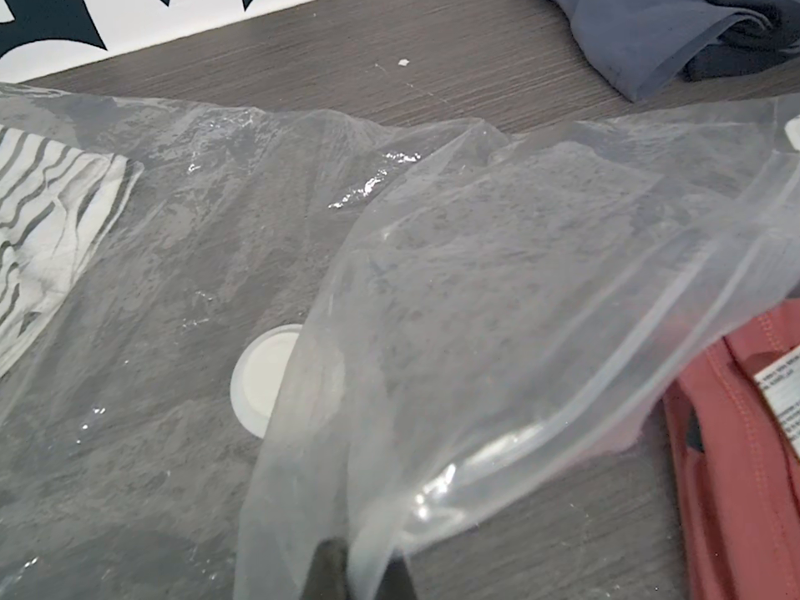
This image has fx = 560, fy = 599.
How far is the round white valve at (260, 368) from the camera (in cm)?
25.3
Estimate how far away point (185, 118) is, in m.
0.40
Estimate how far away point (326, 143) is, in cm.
36.4
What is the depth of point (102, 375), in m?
0.28
